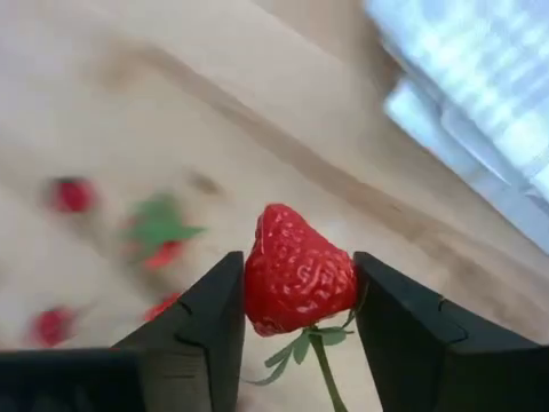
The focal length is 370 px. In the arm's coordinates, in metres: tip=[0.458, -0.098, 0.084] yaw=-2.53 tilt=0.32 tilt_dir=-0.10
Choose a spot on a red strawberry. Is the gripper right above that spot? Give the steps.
Red strawberry: at (300, 271)
Going straight down, the gripper lands at: (307, 267)
Offset right in the image ≈ 0.001 m
Offset up in the image ≈ 0.003 m
Image right, in the arm's axes = (cos(yaw), sin(yaw)) = (cos(-2.53), sin(-2.53)) = (-0.819, -0.574)
Image up, in the arm's axes = (-sin(yaw), cos(yaw)) = (0.574, -0.819)
Move = offset right * image right + offset up * image up = 0.001 * (-0.819, -0.574) + 0.003 * (0.574, -0.819) = (0.001, -0.003) m
Goal = tip + move = (0.458, -0.098) + (0.001, -0.003) = (0.459, -0.101) m
Distance to move = sqrt(0.001^2 + (-0.003)^2) = 0.003 m
Lined up (within 0.02 m)? 0.003 < 0.02, so yes
